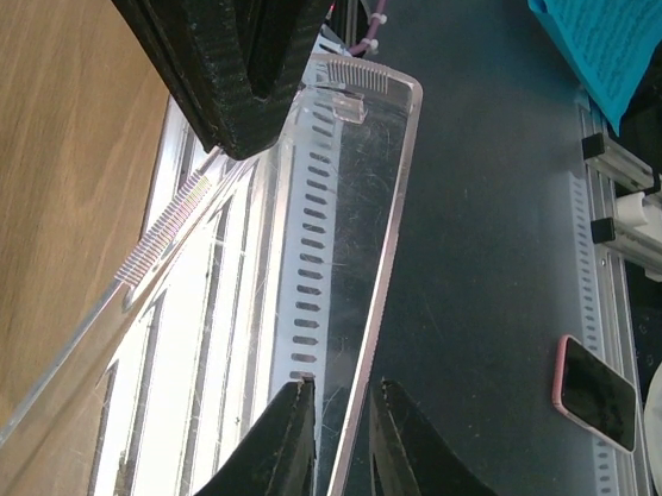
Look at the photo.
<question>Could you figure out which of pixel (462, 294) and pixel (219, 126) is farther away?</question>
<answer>pixel (462, 294)</answer>
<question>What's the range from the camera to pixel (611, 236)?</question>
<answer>0.56 m</answer>
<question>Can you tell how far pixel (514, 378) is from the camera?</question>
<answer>0.43 m</answer>
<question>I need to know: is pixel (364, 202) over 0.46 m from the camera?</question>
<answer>no</answer>
